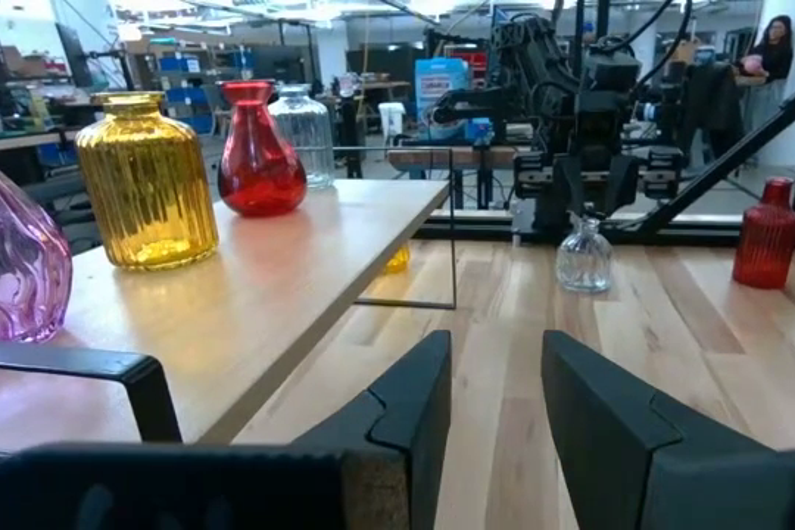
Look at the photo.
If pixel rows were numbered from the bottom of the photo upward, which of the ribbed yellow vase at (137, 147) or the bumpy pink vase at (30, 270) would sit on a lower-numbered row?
the bumpy pink vase
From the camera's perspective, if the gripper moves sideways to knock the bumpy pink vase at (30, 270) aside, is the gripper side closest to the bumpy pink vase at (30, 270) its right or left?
left
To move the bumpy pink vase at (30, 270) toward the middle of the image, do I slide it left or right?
right
